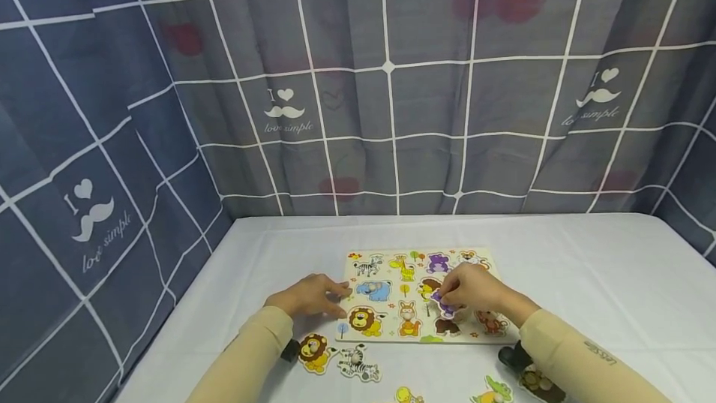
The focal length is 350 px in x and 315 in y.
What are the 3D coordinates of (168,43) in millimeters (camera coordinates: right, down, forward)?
(-374, -346, 652)

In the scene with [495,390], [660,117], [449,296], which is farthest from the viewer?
[660,117]

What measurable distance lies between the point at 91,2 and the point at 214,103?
0.890 feet

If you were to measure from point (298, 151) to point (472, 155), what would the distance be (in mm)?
384

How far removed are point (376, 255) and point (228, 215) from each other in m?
0.42

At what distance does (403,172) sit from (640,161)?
48.7 cm

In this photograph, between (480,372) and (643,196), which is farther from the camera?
(643,196)

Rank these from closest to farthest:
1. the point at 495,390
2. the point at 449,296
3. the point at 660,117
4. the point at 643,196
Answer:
the point at 495,390 → the point at 449,296 → the point at 660,117 → the point at 643,196

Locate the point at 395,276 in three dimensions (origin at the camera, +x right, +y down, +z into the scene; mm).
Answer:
(74, 162, 702)

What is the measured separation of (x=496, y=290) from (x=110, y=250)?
1.768 ft

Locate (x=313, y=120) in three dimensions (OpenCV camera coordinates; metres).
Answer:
(-0.095, -0.193, 0.726)

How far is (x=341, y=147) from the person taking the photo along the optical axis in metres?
0.77

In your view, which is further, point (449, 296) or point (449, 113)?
point (449, 113)

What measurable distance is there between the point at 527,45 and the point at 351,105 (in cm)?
33.8

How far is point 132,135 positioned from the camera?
0.57 m

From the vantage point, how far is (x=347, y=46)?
611 millimetres

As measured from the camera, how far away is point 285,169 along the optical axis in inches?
32.22

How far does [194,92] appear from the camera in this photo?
0.71 metres

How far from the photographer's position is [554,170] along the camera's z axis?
74.1 cm

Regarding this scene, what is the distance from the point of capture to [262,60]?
0.66m

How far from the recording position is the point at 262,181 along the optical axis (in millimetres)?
851

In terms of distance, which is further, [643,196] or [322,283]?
[643,196]

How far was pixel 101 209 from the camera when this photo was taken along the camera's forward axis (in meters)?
0.47
